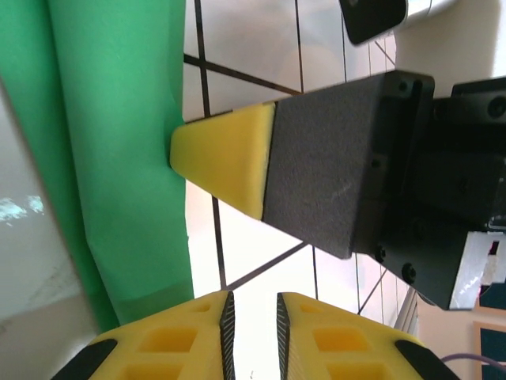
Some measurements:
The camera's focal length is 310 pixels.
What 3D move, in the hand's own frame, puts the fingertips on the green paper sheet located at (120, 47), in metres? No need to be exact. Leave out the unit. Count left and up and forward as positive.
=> 0.04, 0.07, 0.03
